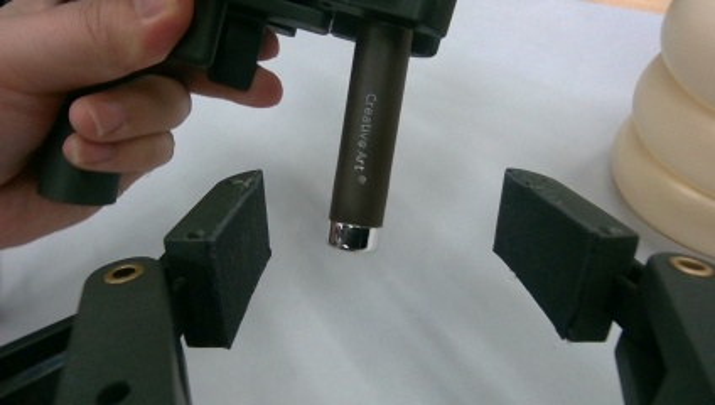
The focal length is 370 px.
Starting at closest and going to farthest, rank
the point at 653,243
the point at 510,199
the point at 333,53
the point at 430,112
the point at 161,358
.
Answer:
the point at 161,358 < the point at 510,199 < the point at 653,243 < the point at 430,112 < the point at 333,53

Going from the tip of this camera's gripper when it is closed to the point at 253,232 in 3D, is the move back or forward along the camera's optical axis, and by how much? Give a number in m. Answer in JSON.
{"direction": "back", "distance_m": 0.022}

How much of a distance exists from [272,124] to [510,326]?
227 mm

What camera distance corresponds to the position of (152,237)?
24.9 centimetres

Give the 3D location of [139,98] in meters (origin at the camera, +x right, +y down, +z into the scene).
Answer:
(-0.076, -0.036, 0.128)

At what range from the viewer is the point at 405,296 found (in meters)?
0.18

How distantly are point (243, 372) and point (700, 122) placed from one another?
0.704 feet

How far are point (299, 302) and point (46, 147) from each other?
12.5 cm

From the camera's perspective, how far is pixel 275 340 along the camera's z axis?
183 millimetres

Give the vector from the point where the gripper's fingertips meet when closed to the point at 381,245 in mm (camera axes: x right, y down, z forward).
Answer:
(5, 18, 92)

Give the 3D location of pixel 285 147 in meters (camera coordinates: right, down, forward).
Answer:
(-0.053, -0.041, 0.277)

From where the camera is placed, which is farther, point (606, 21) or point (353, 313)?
point (606, 21)

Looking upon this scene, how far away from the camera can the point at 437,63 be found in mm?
302

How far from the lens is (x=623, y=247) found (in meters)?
0.07

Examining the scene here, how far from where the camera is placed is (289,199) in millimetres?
242

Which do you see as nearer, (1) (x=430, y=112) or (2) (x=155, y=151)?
(2) (x=155, y=151)

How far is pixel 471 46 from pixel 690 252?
21.6 cm

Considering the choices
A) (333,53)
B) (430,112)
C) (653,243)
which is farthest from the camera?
(333,53)

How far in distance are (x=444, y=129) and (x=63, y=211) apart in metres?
0.21

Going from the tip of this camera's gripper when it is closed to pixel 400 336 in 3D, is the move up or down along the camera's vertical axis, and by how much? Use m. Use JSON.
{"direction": "down", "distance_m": 0.056}

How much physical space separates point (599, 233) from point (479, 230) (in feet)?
0.42

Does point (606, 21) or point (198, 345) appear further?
point (606, 21)

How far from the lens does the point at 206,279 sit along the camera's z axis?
0.07m

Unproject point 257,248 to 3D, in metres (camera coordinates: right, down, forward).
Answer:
(-0.025, 0.012, 0.093)

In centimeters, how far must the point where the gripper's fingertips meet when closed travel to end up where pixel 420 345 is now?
8.2

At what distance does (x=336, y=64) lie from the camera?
33.5cm

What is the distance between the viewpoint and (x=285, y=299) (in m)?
0.20
